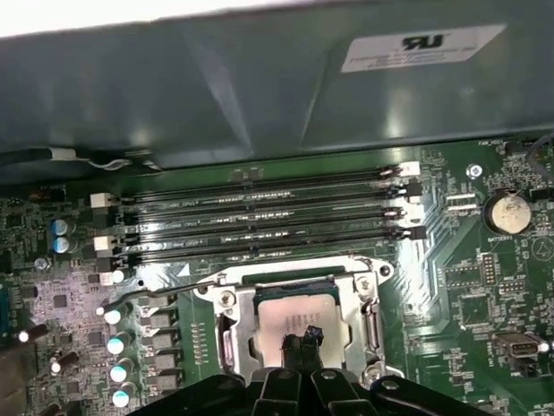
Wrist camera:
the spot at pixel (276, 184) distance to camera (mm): 184
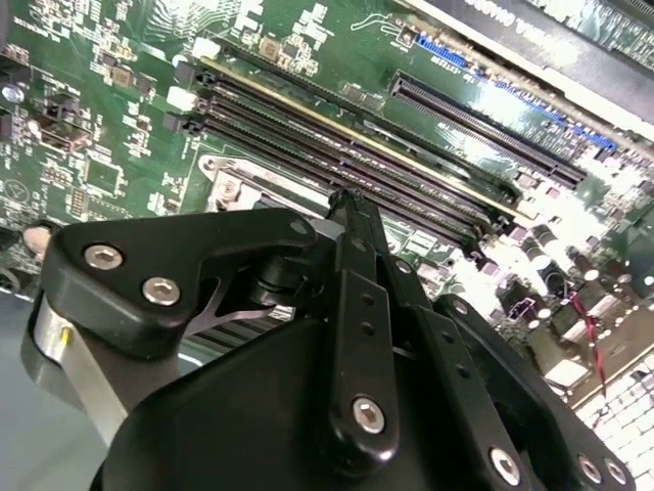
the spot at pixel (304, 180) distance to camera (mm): 187
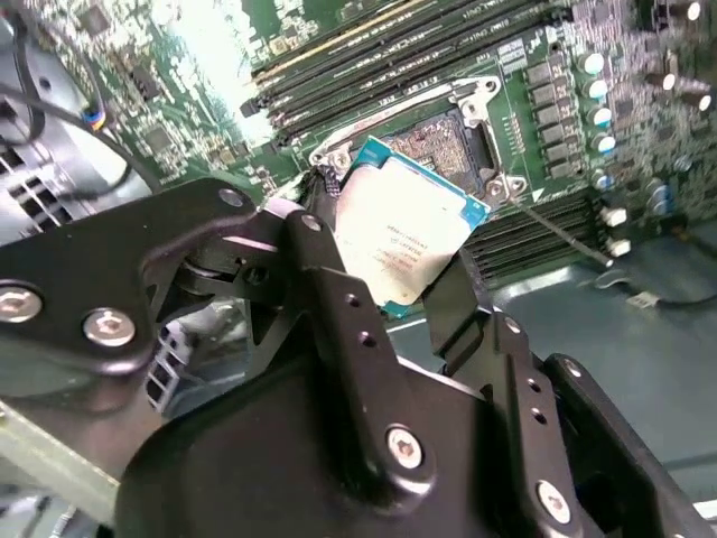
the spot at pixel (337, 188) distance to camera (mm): 138
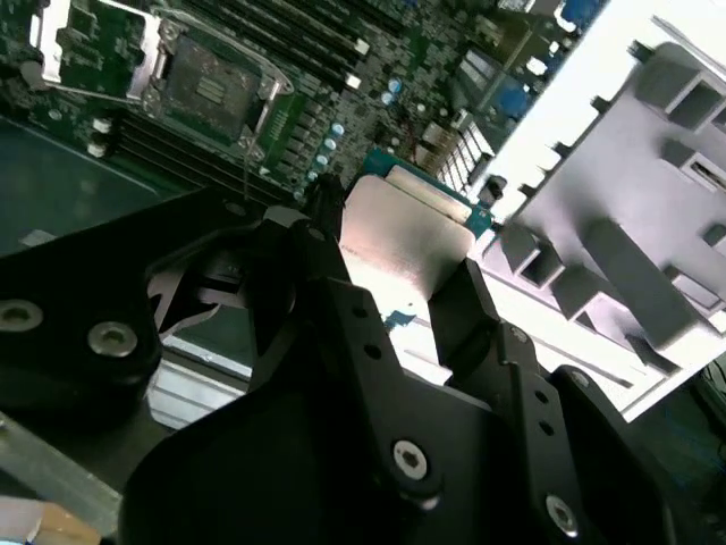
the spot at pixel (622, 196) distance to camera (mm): 356
